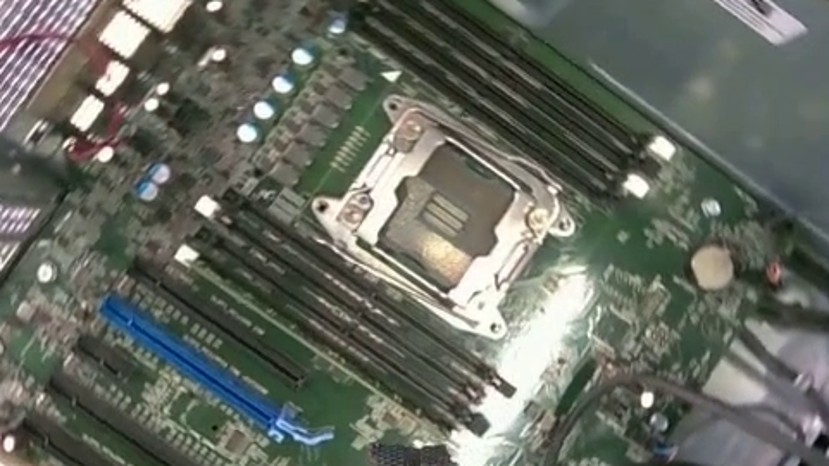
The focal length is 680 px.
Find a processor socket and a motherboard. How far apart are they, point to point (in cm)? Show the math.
Processor socket: at (445, 216), depth ≈ 30.8 cm
Motherboard: at (354, 221), depth ≈ 30.0 cm
Offset across the image ≈ 4.1 cm
Depth offset = 30.8 − 30.0 = 0.8 cm
Straight-line distance = √(offset across the image² + depth offset²) = √(4.1² + 0.8²) = 4.2 cm
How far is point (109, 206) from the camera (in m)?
0.302
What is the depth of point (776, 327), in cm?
33.3
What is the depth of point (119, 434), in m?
0.291
